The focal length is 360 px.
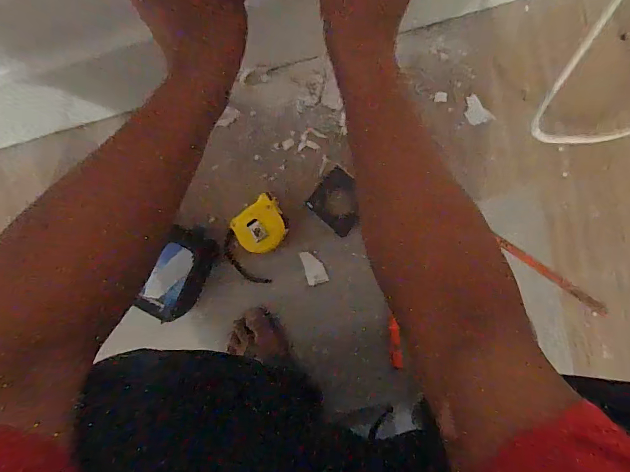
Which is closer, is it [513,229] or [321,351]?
[513,229]

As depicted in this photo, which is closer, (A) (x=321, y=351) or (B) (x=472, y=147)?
(B) (x=472, y=147)

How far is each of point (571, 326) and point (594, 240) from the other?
0.464 feet

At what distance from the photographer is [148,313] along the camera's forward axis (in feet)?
1.897

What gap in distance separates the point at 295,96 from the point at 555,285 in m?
0.501

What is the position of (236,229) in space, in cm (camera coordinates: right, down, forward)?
(-12.3, -1.0, 58.3)

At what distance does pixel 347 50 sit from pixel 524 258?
44.1 cm

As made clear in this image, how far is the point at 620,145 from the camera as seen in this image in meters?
0.501

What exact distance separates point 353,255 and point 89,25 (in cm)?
43.7

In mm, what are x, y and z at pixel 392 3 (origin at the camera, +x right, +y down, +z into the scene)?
(59, -176, 273)

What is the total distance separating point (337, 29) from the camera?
0.934 ft

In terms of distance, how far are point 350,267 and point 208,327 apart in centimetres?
25.0

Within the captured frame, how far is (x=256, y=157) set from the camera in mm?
584

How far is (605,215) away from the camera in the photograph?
1.730 ft

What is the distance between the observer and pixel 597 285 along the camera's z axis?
53.5 cm

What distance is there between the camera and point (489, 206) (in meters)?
0.547

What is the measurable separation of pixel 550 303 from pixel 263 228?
46.6 cm

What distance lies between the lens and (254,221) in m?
0.570

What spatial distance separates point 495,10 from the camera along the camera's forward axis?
506 mm

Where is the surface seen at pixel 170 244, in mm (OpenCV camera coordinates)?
(-214, 13, 564)
